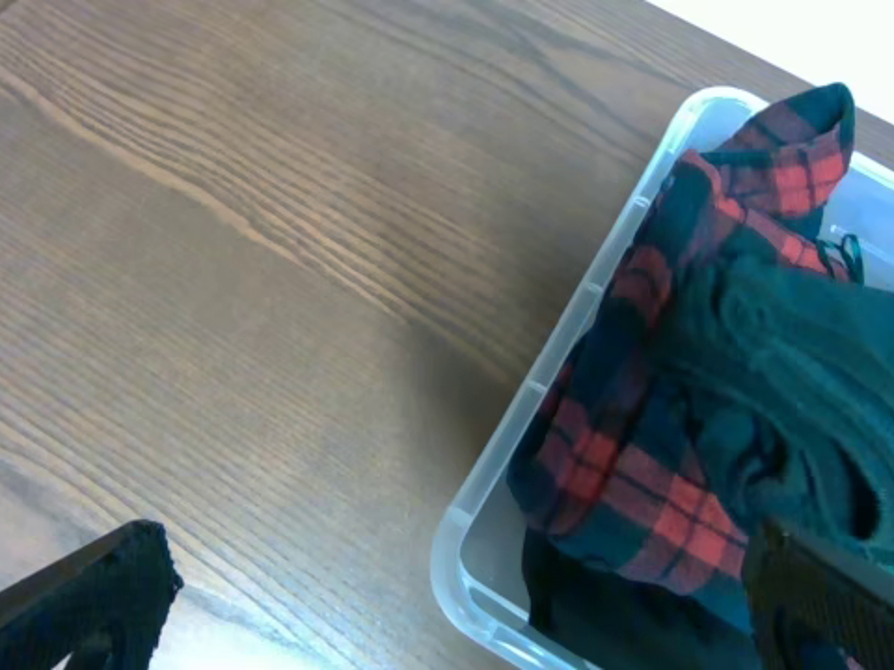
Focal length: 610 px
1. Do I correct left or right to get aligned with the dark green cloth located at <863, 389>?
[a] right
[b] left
a
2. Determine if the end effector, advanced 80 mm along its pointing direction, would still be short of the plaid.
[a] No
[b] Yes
b
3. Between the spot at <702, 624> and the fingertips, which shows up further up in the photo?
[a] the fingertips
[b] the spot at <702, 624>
a
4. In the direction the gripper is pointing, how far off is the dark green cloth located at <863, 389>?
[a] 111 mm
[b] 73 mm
a
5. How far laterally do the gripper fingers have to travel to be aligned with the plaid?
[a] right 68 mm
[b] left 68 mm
a
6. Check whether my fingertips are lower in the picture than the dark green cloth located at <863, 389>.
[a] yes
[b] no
a
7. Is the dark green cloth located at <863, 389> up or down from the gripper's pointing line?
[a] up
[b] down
b
